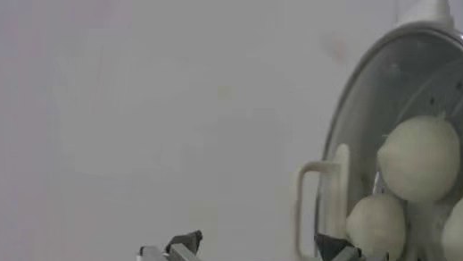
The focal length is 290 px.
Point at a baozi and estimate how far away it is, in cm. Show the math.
Pixel: (420, 159)
Edge pixels: (418, 116), (418, 203)
Size in the image = 203 - 116 = 87 px
Actual size ≈ 7.5 cm
Depth = focal length · actual size / size in the image = 290 · 7.5 / 87 = 25.0 cm
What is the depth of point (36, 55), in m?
0.594
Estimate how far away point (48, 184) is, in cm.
55.9
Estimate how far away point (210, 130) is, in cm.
59.2
